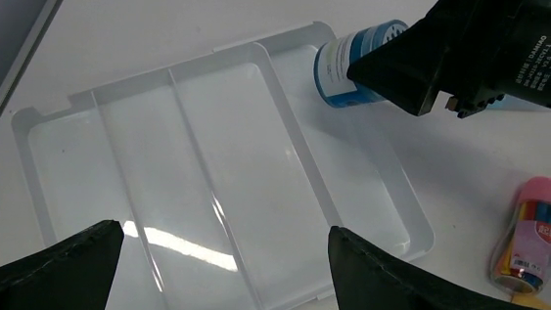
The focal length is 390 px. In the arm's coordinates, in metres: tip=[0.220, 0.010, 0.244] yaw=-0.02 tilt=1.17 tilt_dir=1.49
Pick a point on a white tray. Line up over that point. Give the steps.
White tray: at (221, 161)
Where the gripper would land: (201, 274)
Gap right in the picture ≈ 0.018 m
Gap up in the picture ≈ 0.115 m
Picture right, in the arm's axes = (cos(yaw), sin(yaw)) = (cos(-0.02), sin(-0.02)) = (1.000, -0.020)
Picture up, in the arm's axes = (-sin(yaw), cos(yaw)) = (0.020, 1.000)
Move = gap right × picture right + gap up × picture up = 0.018 × (1.000, -0.020) + 0.115 × (0.020, 1.000) = (0.020, 0.115) m
New position = tip + move = (0.220, 0.010) + (0.020, 0.115) = (0.240, 0.125) m
Distance to move = √(0.020² + 0.115²) = 0.117 m
Lined up before moving (within 0.02 m)? 0.117 ≥ 0.02, so no
